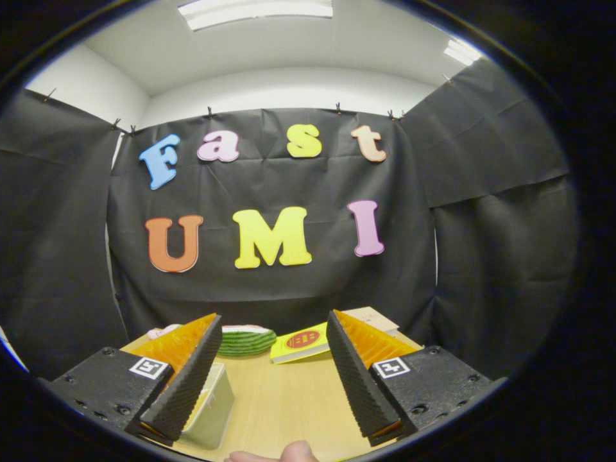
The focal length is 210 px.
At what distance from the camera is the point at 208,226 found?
87.3 cm

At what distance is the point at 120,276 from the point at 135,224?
331 millimetres

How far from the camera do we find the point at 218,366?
33.4 cm

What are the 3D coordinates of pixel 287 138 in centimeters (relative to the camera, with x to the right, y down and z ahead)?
(-9.3, -58.4, 103.5)

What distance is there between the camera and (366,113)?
1119mm

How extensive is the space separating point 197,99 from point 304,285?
5.312 feet

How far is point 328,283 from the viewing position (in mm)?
937

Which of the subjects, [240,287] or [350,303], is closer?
[240,287]

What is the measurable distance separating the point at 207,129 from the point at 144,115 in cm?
76.2

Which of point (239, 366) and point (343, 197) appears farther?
point (343, 197)

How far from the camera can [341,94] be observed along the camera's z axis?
3.852 feet

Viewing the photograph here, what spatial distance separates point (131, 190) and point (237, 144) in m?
0.659

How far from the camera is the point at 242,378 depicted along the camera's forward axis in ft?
1.510

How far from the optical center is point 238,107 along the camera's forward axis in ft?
3.483

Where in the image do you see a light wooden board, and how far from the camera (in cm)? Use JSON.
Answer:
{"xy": [375, 319], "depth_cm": 70.5}

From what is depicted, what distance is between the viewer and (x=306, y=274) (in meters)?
0.934

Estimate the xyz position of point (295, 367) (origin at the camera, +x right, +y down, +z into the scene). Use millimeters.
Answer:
(-18, 529, 549)

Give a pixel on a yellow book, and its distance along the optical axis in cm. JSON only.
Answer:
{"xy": [300, 344], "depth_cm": 62.9}

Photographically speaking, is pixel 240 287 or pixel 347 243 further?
pixel 347 243

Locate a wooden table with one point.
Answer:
(281, 398)
